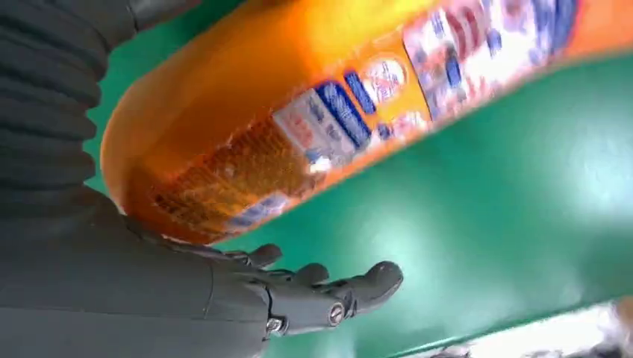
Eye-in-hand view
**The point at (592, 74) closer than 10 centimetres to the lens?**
no

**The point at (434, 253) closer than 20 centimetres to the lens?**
no

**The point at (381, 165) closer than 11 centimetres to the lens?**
no

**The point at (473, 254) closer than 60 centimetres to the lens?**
yes

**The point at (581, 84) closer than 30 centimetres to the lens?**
yes

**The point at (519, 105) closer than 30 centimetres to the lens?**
yes

